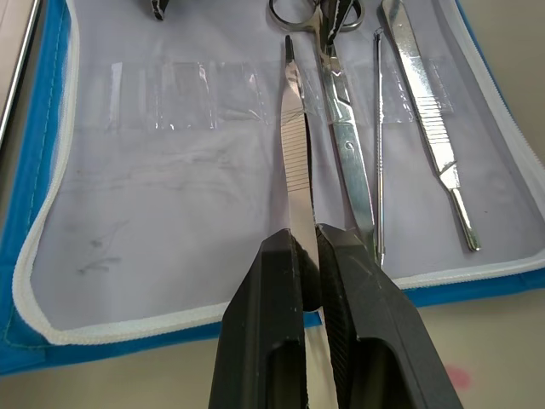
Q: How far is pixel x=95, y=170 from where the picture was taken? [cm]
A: Approximately 11cm
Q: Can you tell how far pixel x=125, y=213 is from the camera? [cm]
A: Approximately 11cm
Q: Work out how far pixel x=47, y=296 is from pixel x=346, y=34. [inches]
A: Approximately 6in
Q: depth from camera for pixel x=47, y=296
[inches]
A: Approximately 4in
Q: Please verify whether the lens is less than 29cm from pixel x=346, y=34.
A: Yes
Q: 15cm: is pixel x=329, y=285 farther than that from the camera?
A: No
